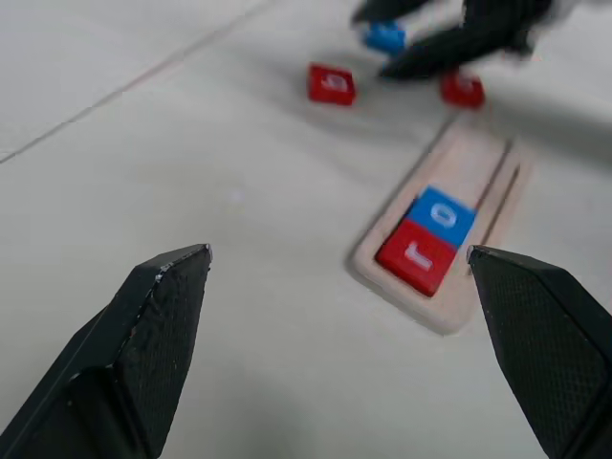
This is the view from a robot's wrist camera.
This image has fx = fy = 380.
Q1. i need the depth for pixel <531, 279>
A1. Its depth is about 0.075m.

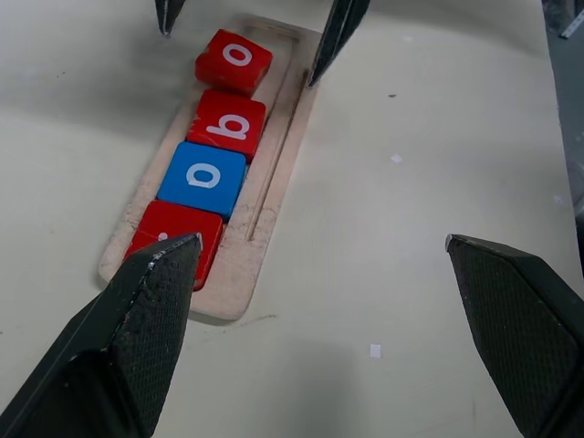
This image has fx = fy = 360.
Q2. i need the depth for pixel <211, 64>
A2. Its depth is about 0.176m.

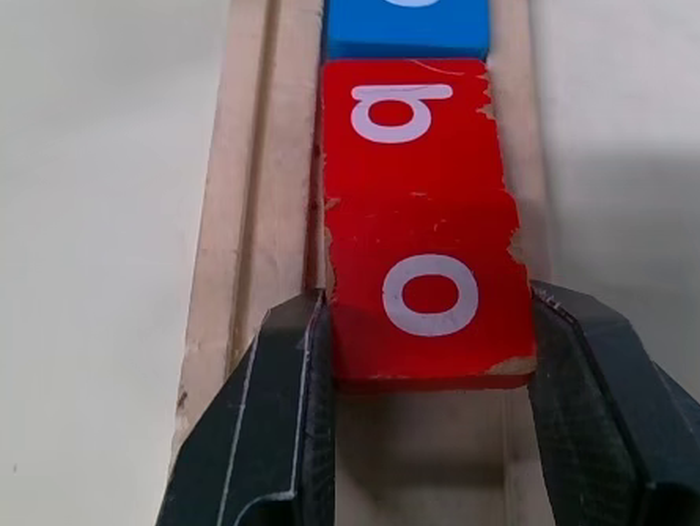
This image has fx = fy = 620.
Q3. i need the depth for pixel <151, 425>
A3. Its depth is about 0.097m.

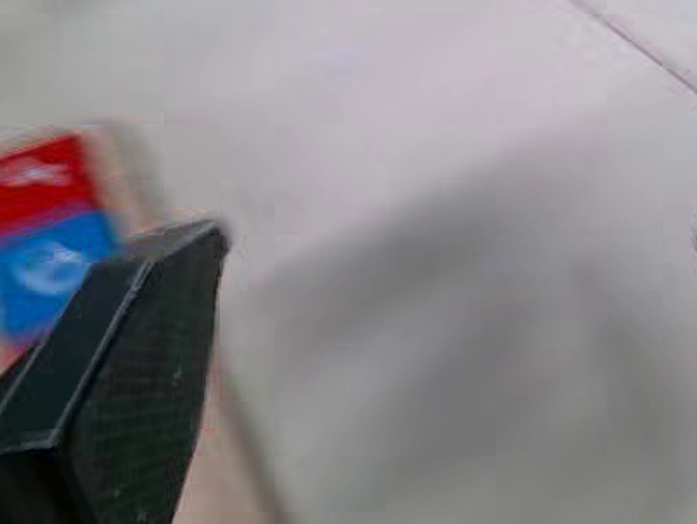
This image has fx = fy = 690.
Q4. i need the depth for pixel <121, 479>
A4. Its depth is about 0.068m.

